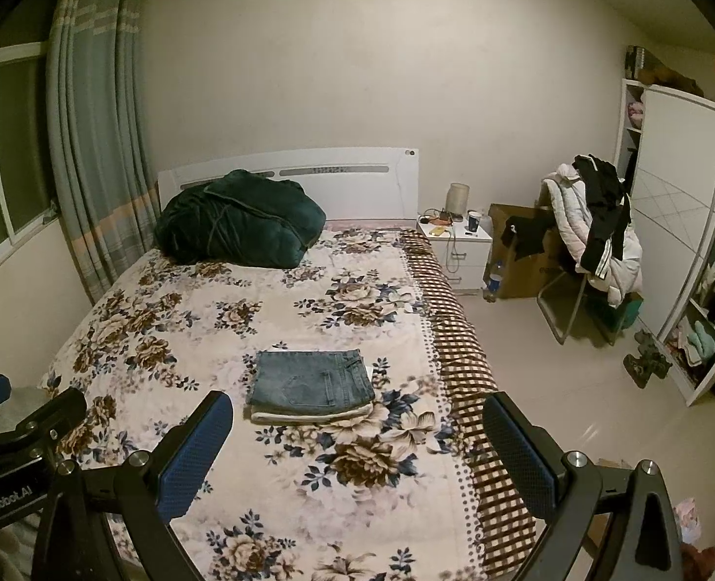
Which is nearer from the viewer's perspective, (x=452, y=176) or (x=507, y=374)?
(x=507, y=374)

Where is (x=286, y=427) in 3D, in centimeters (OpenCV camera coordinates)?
(-20.2, 38.6, 77.7)

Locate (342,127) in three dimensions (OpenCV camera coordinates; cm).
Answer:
(-10.0, -113.7, 188.9)

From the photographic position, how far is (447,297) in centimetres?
133.0

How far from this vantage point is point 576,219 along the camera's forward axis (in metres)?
1.55

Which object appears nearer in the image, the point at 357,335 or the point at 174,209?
the point at 357,335

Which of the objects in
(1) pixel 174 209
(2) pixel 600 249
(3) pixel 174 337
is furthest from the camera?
(1) pixel 174 209

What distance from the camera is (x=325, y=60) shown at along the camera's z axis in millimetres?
1610

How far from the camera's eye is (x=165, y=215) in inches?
68.21

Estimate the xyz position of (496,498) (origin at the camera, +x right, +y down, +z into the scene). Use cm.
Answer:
(36.1, 52.9, 57.9)

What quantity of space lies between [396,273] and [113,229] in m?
1.91

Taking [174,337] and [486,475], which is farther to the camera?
[174,337]

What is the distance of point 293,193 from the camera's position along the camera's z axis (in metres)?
1.82

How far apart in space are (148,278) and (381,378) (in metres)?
1.42

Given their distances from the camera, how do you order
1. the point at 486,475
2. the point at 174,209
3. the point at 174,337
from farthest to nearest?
the point at 174,209, the point at 174,337, the point at 486,475

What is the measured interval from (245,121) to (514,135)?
6.611ft

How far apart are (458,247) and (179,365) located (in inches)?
71.13

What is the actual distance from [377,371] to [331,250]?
919mm

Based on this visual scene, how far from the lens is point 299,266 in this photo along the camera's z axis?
1549 millimetres

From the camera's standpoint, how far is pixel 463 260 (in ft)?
6.74

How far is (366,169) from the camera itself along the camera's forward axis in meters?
2.01

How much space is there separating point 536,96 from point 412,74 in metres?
1.03

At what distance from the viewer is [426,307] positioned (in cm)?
126.1
